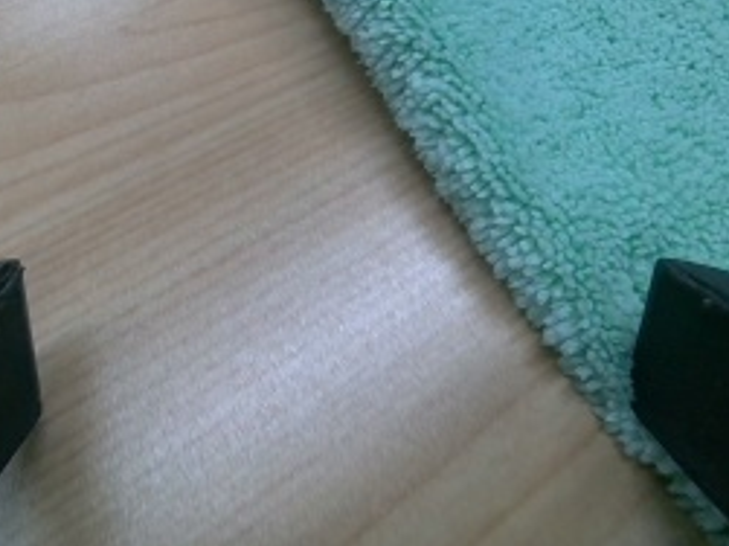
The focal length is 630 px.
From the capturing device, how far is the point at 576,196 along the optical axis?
4.19 inches

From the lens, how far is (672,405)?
0.280 feet

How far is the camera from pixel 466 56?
116 mm

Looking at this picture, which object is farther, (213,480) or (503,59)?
(503,59)

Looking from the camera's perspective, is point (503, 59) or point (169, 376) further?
point (503, 59)

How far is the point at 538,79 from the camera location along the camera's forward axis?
0.382ft

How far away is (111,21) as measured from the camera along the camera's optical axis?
0.128 metres

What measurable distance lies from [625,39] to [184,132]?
85 mm

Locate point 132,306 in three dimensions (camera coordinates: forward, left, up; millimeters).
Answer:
(101, 39, -6)

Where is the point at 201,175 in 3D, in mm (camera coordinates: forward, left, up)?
(114, 30, 18)

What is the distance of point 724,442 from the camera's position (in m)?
0.078

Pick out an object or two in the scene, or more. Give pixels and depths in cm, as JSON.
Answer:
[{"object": "fluffy towel", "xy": [666, 106], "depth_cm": 11.8}]

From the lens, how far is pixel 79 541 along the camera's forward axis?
0.085 meters

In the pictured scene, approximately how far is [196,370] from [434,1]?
0.266 feet

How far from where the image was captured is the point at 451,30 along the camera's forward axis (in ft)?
0.390

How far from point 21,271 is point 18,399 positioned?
0.65 inches
